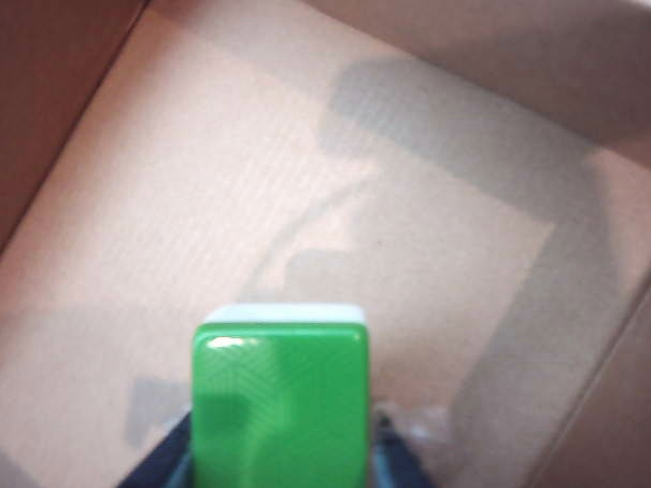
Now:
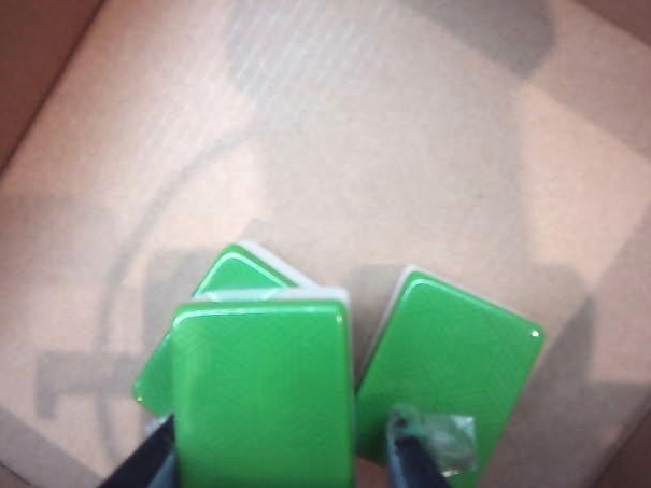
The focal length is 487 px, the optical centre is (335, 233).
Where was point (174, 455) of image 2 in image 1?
on the gripper
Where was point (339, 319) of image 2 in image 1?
moved
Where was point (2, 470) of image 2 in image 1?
out of view
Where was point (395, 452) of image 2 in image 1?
on the gripper
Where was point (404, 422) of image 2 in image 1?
on the gripper
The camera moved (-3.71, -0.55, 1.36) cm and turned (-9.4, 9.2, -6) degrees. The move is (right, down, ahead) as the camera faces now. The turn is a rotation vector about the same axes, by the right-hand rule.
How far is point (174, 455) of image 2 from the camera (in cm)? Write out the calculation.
Same point in image 1: it moves with the camera, so can't triangulate
Estimated depth ≈ 8.4 cm
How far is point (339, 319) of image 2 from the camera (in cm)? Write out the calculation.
Same point in image 1: it moved, so can't triangulate
Estimated depth ≈ 8.3 cm
